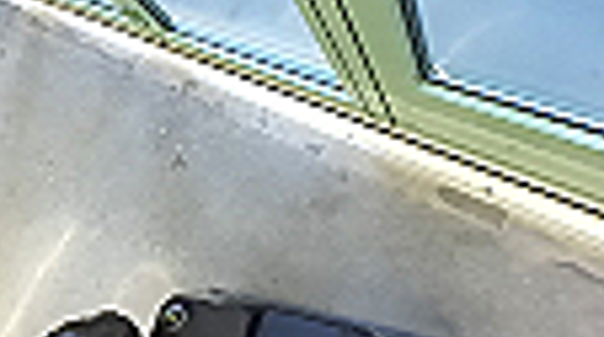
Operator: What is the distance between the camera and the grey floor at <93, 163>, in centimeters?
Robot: 162 cm
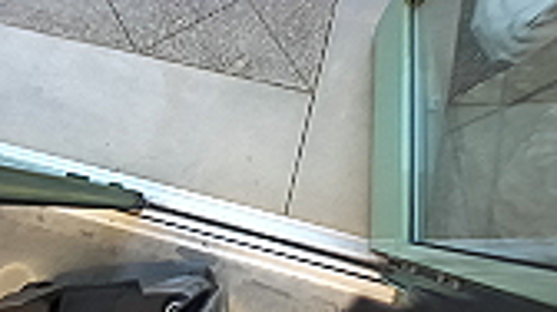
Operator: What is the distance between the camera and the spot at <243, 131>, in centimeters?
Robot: 119 cm
